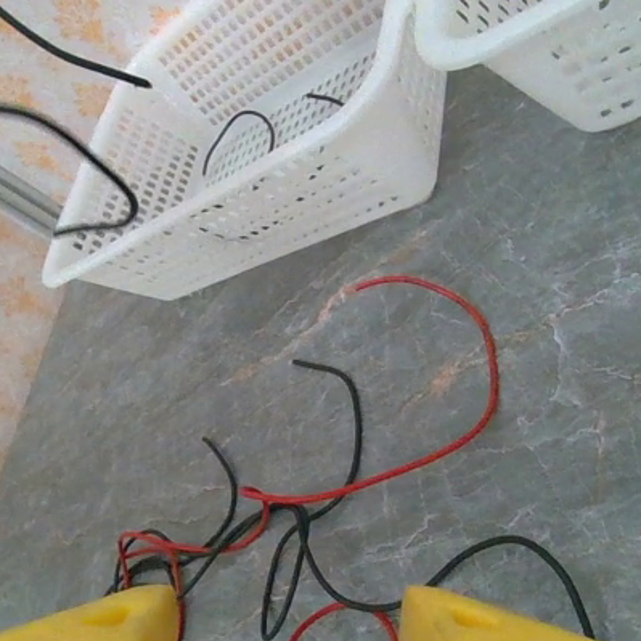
Question: Q: lateral offset of the white basket at column 349, row 164 from the end effector's fingertips. (in millimetres)
Answer: 32 millimetres right, roughly.

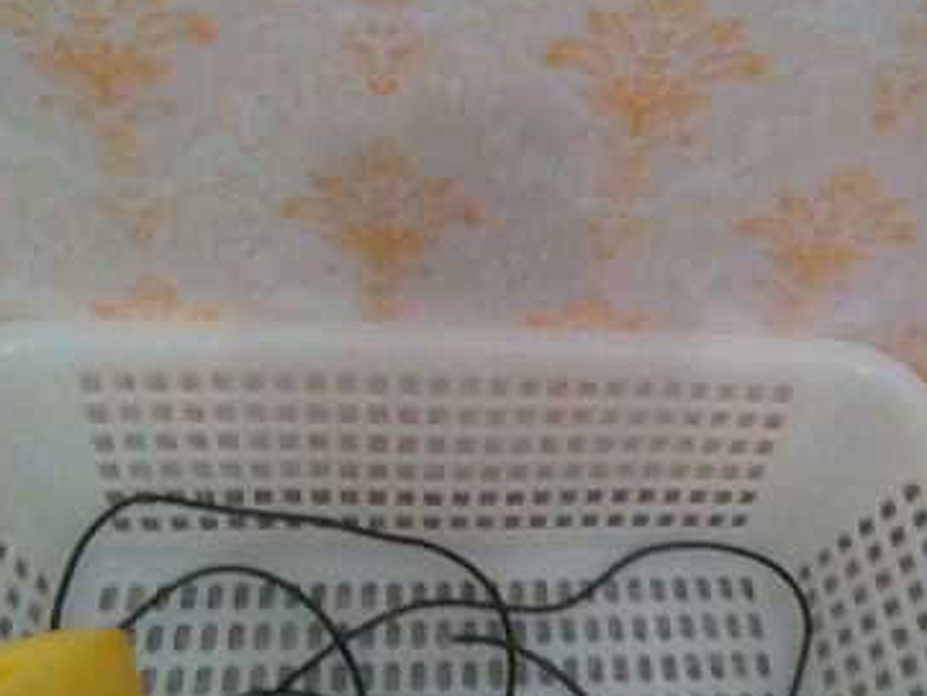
Question: Q: lateral offset of the white basket at column 545, row 453 from the end effector's fingertips. (in millimetres)
Answer: 16 millimetres left, roughly.

